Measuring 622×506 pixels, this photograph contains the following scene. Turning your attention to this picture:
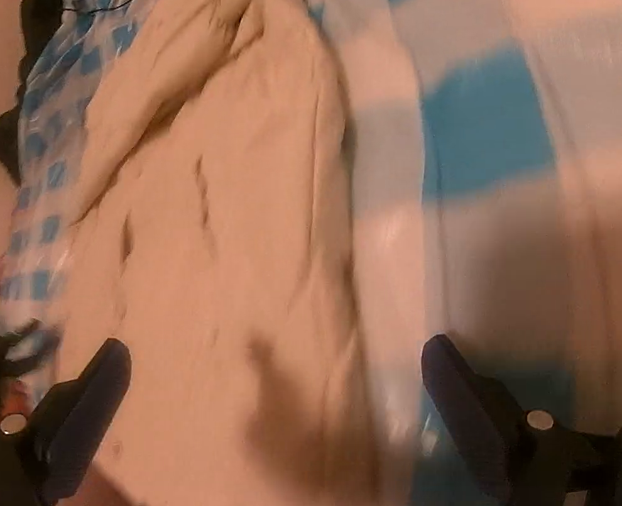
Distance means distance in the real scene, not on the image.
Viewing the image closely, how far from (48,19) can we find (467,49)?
90.7cm

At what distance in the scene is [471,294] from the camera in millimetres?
108

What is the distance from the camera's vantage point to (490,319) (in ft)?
0.336

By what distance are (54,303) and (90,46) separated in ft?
1.691

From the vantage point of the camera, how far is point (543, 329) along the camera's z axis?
0.090 meters

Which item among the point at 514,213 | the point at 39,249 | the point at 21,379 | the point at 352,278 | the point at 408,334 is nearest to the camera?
the point at 514,213

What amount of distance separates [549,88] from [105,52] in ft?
2.496

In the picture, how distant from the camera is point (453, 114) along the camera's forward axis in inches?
4.84

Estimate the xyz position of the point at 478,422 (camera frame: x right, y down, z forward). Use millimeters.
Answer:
(38, 37, 74)

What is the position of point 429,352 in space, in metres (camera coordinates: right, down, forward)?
(0.033, 0.028, 0.103)

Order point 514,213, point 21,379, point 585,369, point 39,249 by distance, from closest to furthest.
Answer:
1. point 585,369
2. point 514,213
3. point 21,379
4. point 39,249

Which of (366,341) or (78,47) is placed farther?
(78,47)

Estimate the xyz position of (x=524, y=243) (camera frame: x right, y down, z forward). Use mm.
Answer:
(61, -2, 98)

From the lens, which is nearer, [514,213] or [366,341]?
[514,213]

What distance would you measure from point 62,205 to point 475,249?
2.401 feet

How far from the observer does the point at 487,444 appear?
0.224 ft

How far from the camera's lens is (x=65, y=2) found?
0.584 m

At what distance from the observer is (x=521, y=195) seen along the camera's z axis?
10.0 centimetres

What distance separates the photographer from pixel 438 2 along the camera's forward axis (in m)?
0.132

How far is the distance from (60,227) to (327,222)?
65.6 cm

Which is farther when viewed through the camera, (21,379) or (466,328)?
(21,379)

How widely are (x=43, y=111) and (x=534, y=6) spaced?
0.884 meters

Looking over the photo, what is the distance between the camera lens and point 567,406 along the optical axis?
80 mm
